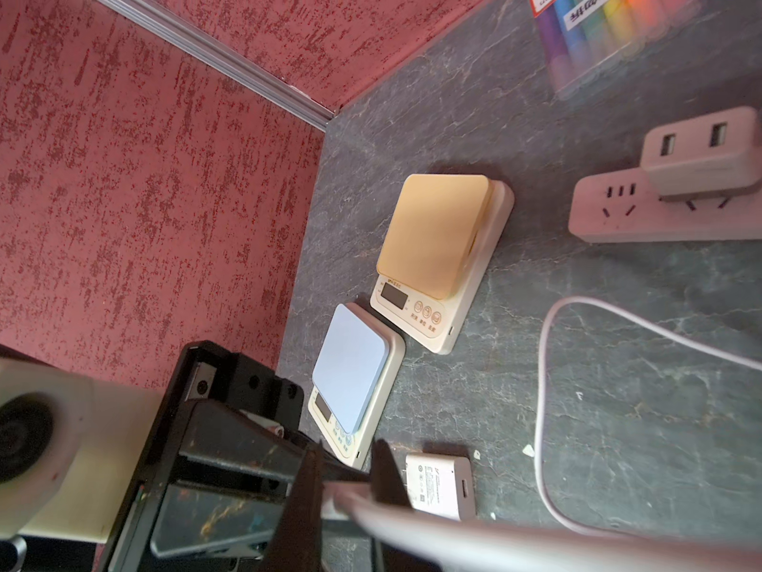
**alignment move for the pink power strip?**
Go 196 millimetres right and 27 millimetres up.

**Which way is the scale at (450, 217) from the fingertips, left or right, and how far?**
Should be 116 millimetres right.

**How much more forward travel do the fingers need to be level with the scale at (450, 217)?**
269 millimetres forward.

**How far does the TCP still need to travel forward to reach the level of the pink power strip?**
Roughly 161 millimetres.

